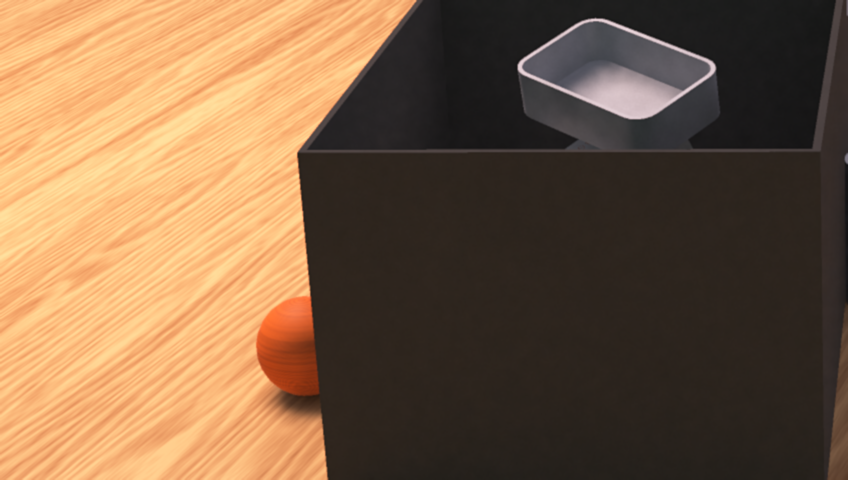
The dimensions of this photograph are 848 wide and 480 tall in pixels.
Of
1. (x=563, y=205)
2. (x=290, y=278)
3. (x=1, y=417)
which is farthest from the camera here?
(x=290, y=278)

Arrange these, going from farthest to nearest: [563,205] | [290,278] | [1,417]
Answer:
1. [290,278]
2. [1,417]
3. [563,205]

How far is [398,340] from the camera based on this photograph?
138.8 cm

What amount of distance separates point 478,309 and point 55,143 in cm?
86.9

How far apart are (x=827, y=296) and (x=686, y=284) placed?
0.103 meters

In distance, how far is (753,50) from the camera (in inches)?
66.47

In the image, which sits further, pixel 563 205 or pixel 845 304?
pixel 845 304

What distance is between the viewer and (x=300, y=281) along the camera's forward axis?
177.3 centimetres

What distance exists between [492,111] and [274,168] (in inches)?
13.42

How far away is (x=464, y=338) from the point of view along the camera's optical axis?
1.378m

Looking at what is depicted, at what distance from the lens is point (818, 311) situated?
1327 mm

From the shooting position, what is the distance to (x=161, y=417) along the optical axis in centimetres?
155.7

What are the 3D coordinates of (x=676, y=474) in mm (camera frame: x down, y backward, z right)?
(138, -1382, 149)

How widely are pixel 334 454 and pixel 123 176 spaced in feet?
2.222

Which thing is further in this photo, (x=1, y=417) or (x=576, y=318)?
(x=1, y=417)

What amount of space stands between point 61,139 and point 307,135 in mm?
232

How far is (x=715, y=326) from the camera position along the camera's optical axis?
4.407ft

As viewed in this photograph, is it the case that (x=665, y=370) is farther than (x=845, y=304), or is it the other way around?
(x=845, y=304)

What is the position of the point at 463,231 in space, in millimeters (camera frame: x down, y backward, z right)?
(-5, -1354, 23)

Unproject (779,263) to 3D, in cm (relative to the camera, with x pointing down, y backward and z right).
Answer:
(1.3, -132.2, 20.1)

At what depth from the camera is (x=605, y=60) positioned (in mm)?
1625

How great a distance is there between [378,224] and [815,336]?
259 mm

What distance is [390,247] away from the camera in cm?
136.7
